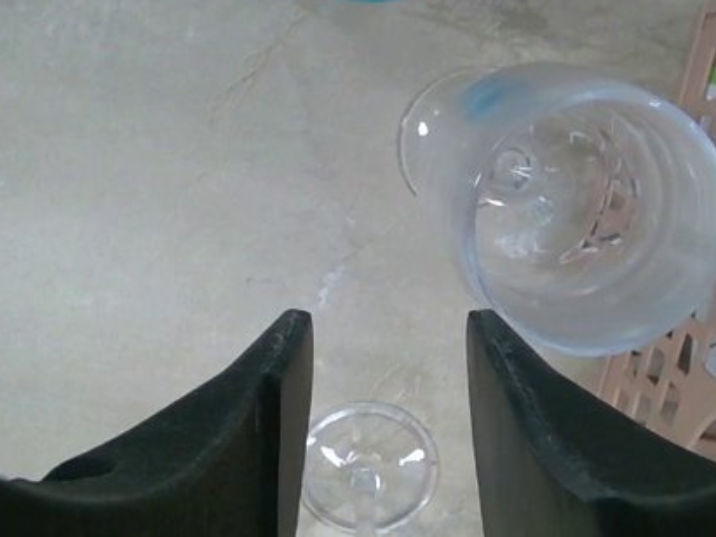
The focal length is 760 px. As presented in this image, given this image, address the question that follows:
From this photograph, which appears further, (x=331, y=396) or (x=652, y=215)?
(x=331, y=396)

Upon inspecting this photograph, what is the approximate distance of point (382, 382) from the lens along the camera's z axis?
357 mm

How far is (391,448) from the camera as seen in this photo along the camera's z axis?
365 mm

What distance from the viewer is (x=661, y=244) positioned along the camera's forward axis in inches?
6.93

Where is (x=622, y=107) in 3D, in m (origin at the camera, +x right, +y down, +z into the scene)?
(0.056, -0.034, 0.157)

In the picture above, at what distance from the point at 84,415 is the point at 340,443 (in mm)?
121

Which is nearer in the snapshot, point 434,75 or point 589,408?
point 589,408

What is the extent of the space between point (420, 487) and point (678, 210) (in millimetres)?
236

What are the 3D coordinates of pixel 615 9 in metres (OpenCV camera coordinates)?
(0.110, -0.111, 0.314)

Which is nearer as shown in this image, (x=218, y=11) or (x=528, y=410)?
(x=528, y=410)

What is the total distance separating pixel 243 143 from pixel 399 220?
0.250 ft

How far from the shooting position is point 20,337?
35.3cm

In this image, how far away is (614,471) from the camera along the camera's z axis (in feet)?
0.231

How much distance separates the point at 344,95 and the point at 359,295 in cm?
9.0

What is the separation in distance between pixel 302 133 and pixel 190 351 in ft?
0.370

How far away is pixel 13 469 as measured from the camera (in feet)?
1.211

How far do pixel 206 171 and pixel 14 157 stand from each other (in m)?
0.083

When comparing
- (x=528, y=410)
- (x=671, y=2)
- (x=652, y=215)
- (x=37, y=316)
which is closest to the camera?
(x=528, y=410)

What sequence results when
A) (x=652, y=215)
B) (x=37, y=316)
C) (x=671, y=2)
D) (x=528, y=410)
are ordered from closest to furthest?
(x=528, y=410) → (x=652, y=215) → (x=671, y=2) → (x=37, y=316)

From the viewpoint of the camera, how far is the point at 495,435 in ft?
0.332

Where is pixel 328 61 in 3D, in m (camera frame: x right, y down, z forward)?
(-0.012, -0.088, 0.321)

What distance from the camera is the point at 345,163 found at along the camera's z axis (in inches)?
13.06

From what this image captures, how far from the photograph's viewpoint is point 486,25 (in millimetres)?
316
